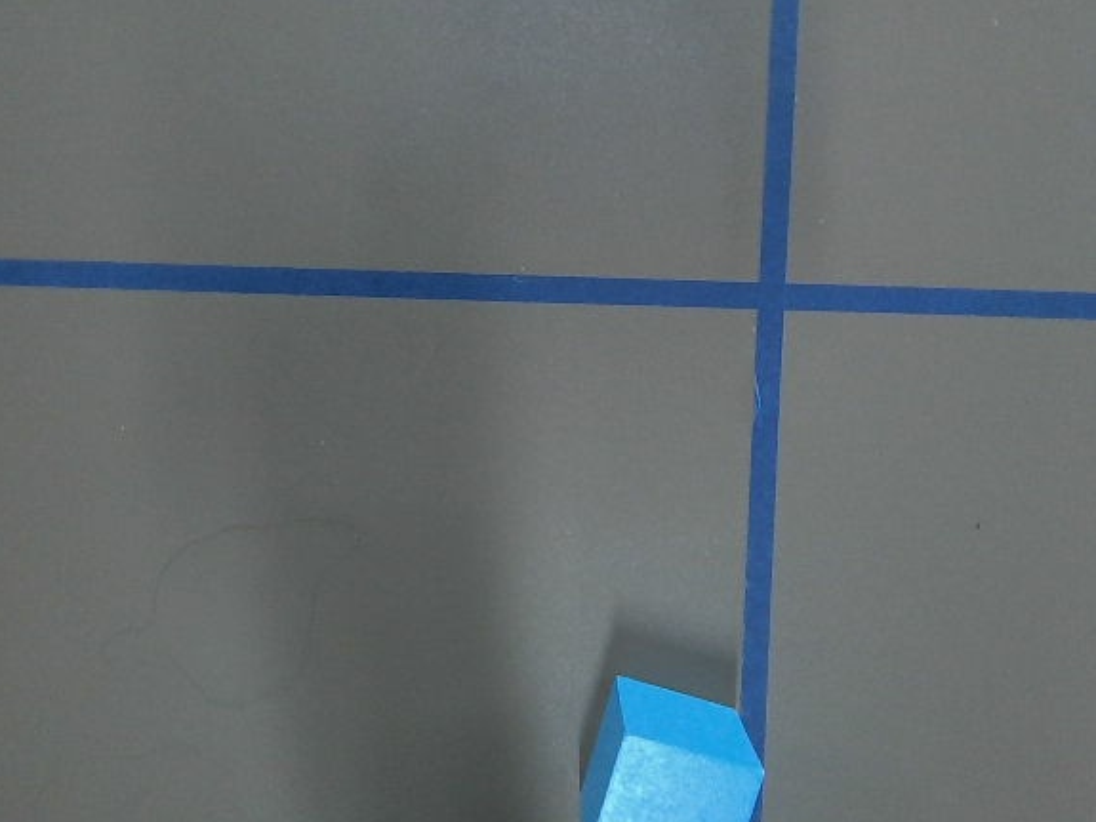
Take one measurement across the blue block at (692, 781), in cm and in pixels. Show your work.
Physical size ≈ 5.8 cm
Edge pixels: (594, 753), (755, 800)
Size in pixels = sqrt((755 - 594)^2 + (800 - 753)^2) = 168 px
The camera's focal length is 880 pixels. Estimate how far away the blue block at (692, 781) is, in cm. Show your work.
Depth = focal length * physical size / size in pixels = 880 * 5.8 / 168 = 30.4 cm
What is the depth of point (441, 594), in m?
0.34
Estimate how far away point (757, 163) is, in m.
0.33
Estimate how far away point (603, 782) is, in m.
0.30
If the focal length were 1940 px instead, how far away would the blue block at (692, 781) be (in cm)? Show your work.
Depth = focal length * physical size / size in pixels = 1940 * 5.8 / 168 = 67.0 cm
